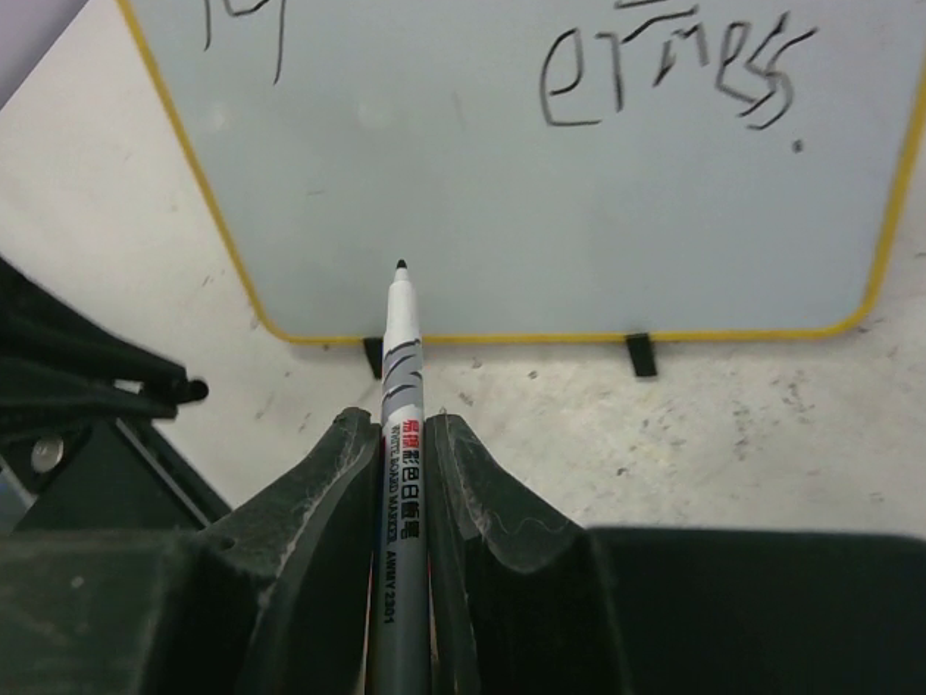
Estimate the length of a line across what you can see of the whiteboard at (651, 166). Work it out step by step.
True size ≈ 34.7 cm
Edge pixels: (193, 166), (910, 166)
Size in pixels = 910 - 193 = 717 px
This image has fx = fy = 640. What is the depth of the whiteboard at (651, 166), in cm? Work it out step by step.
Distance from the camera = focal length * true size / size in pixels = 640 * 34.7 / 717 = 31.0 cm
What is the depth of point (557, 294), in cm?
35.6
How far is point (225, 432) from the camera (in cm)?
45.5
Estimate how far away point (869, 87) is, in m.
0.25
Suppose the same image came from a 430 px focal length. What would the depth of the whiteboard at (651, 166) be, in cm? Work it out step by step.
Distance from the camera = focal length * true size / size in pixels = 430 * 34.7 / 717 = 20.8 cm
